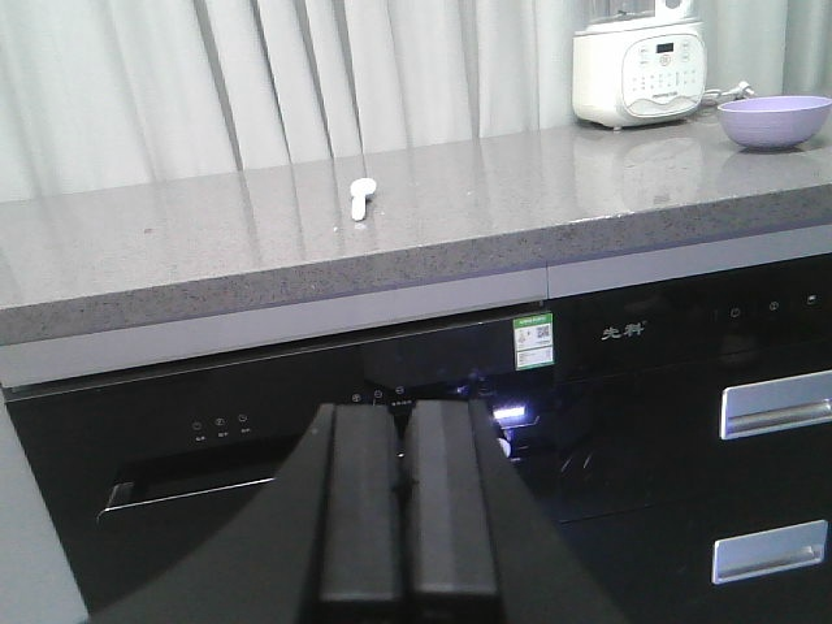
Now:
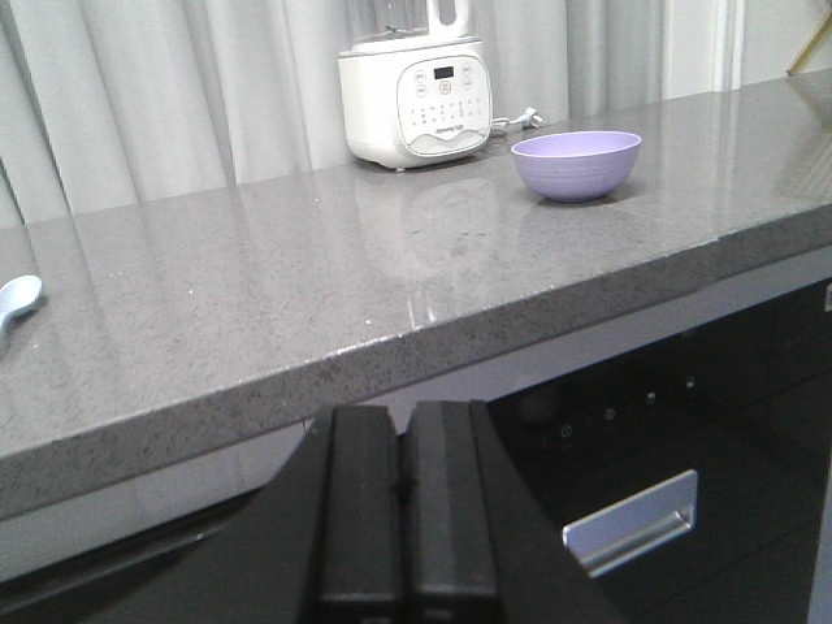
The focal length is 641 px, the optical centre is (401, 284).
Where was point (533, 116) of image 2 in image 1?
[745, 89]
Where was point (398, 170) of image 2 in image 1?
[615, 129]
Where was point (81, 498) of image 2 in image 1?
[421, 286]
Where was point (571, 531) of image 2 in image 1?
[732, 392]
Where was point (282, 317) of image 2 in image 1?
[536, 206]
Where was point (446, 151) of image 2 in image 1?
[660, 113]
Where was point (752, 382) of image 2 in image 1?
out of view
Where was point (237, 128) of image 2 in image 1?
[486, 93]
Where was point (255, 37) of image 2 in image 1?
[509, 21]
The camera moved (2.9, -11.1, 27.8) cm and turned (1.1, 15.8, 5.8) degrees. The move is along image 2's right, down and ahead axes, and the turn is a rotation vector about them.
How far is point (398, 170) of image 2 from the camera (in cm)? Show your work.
Same point in image 1: (615, 129)
Lens distortion: small
With the camera's turn undone = (615, 129) rotated by (-1.1, -15.8, -5.8) degrees = (416, 138)
Parallax in y = 138 - 170 = -32 px
Pixels from centre = 138 - 284 = -146 px
Depth = (focal length · move down - pixels from centre · move ahead) / parallax = (641 · (-11.1) - (-146) · 27.8) / (-32) = (-7115.1 - (-4058.8)) / (-32) = -3056.3 / (-32) = 95.5 cm
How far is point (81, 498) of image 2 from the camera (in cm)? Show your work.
Same point in image 1: (421, 286)
Lens distortion: small
With the camera's turn undone = (421, 286) rotated by (-1.1, -15.8, -5.8) degrees = (242, 306)
Parallax in y = 306 - 498 = -192 px
Pixels from centre = 306 - 284 = 22 px
Depth = (focal length · move down - pixels from centre · move ahead) / parallax = (641 · (-11.1) - 22 · 27.8) / (-192) = (-7115.1 - 611.6) / (-192) = -7726.7 / (-192) = 40.2 cm
